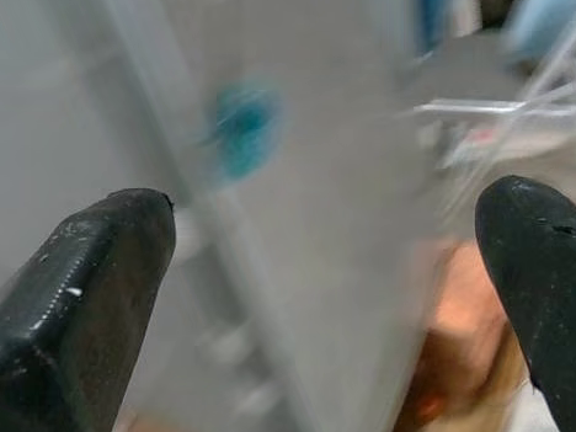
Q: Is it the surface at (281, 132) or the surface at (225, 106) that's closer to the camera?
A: the surface at (225, 106)
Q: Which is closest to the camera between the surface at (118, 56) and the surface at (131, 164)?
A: the surface at (118, 56)
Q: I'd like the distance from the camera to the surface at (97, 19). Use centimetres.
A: 27.2 centimeters
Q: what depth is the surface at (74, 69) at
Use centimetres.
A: 29.8 centimeters
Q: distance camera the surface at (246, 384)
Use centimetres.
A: 47.5 centimeters
